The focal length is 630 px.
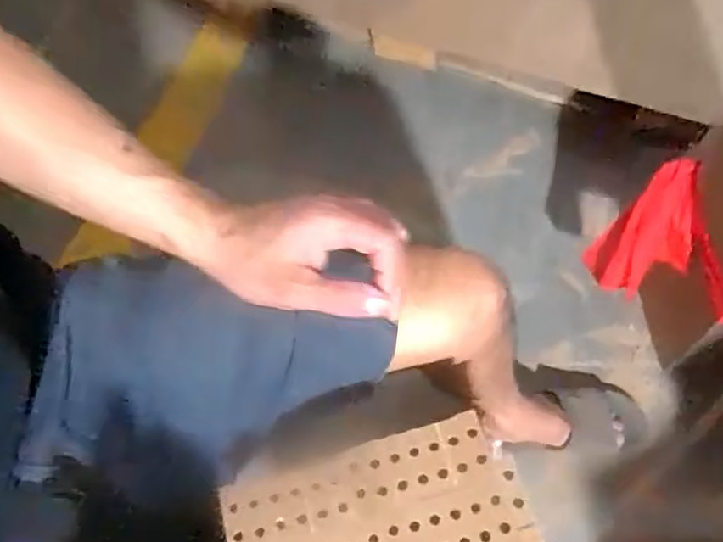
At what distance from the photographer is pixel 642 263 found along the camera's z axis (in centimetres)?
81.5

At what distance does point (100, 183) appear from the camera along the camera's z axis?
40.7 cm

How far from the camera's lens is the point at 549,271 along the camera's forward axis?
105.5cm

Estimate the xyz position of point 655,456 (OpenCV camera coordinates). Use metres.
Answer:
(0.441, 0.279, 0.883)

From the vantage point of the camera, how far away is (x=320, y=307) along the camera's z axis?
39.9 cm

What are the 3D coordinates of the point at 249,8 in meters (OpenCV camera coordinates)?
(-0.201, -0.487, 1.282)

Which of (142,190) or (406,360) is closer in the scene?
(142,190)

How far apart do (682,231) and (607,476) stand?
0.381 metres

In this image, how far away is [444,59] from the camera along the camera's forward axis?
1214 mm

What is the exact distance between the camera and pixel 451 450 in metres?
0.455

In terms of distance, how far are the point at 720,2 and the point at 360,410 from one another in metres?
1.054

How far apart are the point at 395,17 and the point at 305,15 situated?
0.178 meters

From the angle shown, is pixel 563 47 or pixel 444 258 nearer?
pixel 444 258

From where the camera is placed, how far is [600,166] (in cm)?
116.0

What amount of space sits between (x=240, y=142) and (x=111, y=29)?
42.5 centimetres

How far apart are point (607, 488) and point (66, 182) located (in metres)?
0.816

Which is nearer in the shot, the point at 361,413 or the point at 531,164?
the point at 361,413

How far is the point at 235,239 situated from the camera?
16.13 inches

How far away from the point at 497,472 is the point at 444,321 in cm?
12.8

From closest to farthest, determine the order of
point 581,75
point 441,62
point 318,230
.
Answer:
point 318,230 < point 441,62 < point 581,75

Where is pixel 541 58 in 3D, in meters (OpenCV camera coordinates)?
(0.404, -0.464, 1.420)

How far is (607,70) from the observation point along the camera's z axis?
4.424 feet

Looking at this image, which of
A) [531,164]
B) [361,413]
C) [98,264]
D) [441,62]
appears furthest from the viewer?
[441,62]
